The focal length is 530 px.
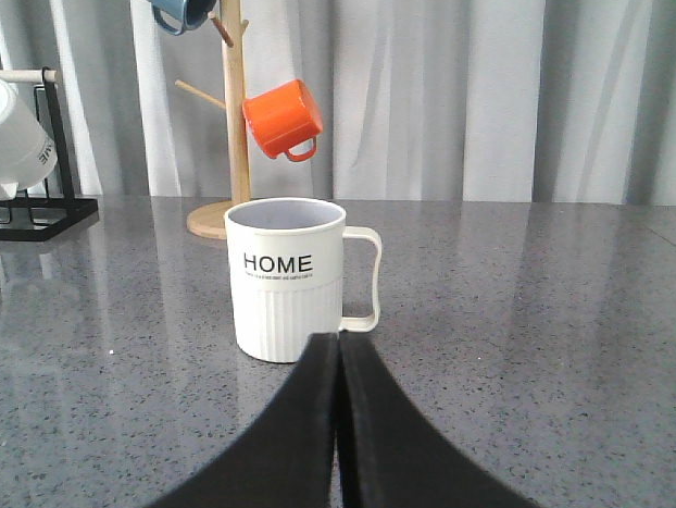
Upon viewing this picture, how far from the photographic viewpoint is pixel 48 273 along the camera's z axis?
0.510 meters

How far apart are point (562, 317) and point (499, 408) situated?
0.474 feet

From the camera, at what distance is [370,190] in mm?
764

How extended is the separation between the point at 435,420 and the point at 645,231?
459 mm

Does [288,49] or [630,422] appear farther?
[288,49]

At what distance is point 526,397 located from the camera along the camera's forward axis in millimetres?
333

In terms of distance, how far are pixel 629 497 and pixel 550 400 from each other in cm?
7.6

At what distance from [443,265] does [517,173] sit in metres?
0.278

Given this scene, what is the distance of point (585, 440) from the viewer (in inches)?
11.73

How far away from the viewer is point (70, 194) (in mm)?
646

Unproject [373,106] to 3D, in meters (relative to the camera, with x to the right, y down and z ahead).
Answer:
(0.047, -0.197, 0.712)

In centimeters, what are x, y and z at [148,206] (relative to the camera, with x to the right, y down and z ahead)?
(-25.7, -6.5, 72.7)

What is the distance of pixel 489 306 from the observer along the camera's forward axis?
449 mm

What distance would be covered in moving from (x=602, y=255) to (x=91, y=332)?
1.601ft

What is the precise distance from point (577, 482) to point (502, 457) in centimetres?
3.6

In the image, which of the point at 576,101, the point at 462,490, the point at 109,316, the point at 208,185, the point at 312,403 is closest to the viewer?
the point at 462,490

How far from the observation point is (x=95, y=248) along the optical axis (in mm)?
573

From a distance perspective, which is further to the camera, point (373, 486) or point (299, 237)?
point (299, 237)

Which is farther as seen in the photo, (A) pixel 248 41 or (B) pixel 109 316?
(A) pixel 248 41

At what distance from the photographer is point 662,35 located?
67.7 cm

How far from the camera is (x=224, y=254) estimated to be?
0.562 metres

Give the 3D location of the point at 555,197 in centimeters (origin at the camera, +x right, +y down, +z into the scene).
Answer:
(30.8, -8.0, 76.0)

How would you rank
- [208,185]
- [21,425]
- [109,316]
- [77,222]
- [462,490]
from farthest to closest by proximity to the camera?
[208,185] > [77,222] > [109,316] > [21,425] > [462,490]
